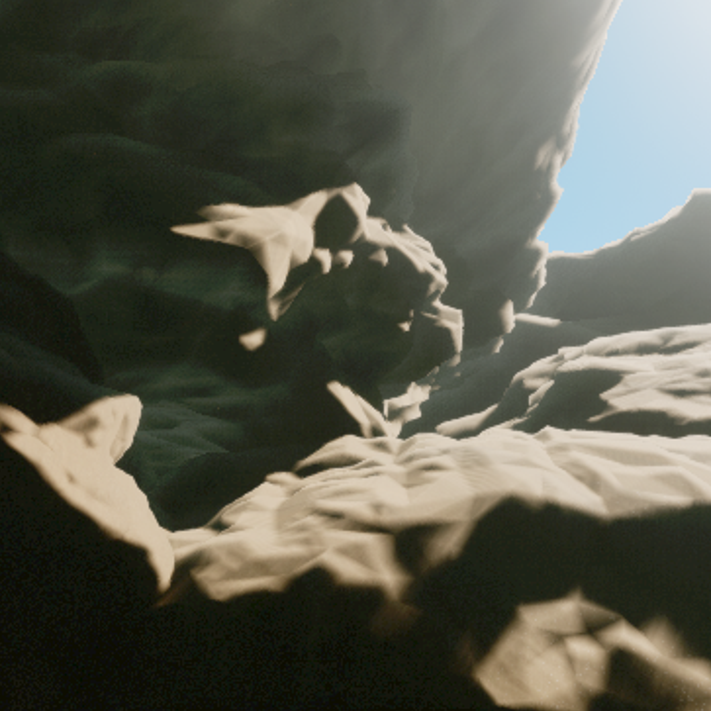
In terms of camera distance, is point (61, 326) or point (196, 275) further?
point (61, 326)

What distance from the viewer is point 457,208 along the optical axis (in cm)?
2800

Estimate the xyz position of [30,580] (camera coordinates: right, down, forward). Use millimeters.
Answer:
(-4050, 2827, 7599)

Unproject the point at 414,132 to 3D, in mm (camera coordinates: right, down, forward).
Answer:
(2062, -7700, 22643)

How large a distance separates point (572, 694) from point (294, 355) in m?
8.64

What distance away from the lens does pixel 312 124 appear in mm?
14569

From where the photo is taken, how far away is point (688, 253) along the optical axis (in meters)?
46.3

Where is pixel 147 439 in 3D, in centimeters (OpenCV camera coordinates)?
(-661, 275, 1980)

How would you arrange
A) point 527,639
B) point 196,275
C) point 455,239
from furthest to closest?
point 455,239, point 196,275, point 527,639

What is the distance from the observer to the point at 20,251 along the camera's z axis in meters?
11.9

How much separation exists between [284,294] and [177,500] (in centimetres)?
477

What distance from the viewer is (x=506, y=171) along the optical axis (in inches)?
1119

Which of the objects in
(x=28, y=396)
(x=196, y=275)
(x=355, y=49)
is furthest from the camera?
(x=355, y=49)

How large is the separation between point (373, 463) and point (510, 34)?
19.0 meters

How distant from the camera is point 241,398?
14.4 meters

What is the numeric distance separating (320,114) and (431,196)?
12.8 meters

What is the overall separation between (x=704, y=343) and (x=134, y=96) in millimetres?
17554

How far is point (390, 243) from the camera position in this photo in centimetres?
1626

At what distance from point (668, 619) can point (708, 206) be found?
4457 cm

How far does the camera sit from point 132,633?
7742 mm

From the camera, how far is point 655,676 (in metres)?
6.97

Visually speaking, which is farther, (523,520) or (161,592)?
(523,520)
